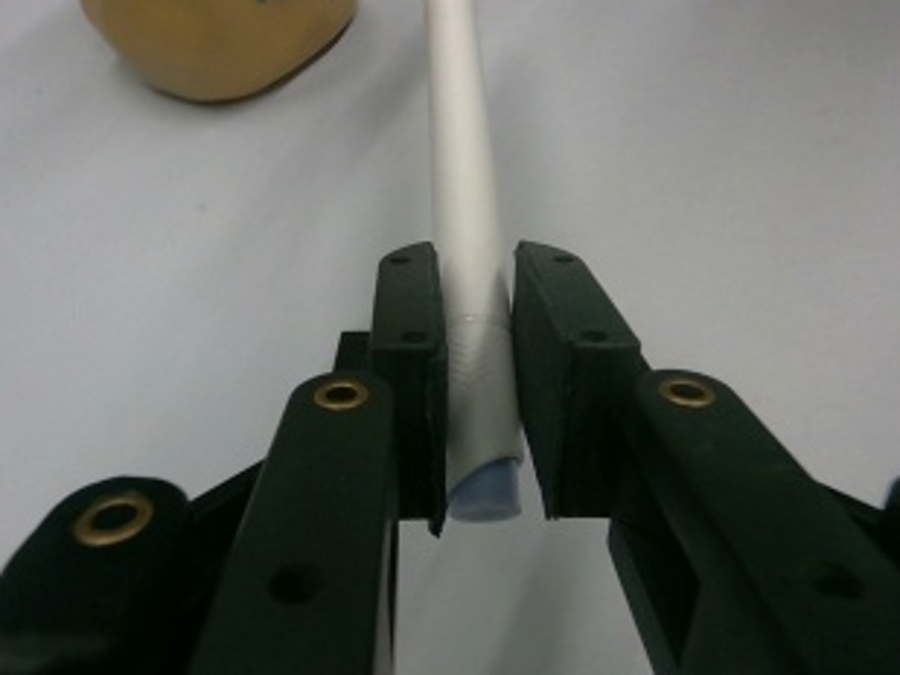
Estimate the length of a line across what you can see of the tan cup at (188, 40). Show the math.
Real size ≈ 6.3 cm
Edge pixels: (109, 40), (333, 40)
Apparent size = 333 - 109 = 224 px
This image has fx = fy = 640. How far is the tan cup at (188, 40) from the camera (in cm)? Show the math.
Distance from the camera = focal length * real size / apparent size = 640 * 6.3 / 224 = 18.0 cm
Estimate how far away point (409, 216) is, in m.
0.167
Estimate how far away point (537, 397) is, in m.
0.089
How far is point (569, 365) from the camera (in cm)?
7.9
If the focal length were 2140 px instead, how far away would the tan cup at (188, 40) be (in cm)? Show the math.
Distance from the camera = focal length * real size / apparent size = 2140 * 6.3 / 224 = 60.2 cm
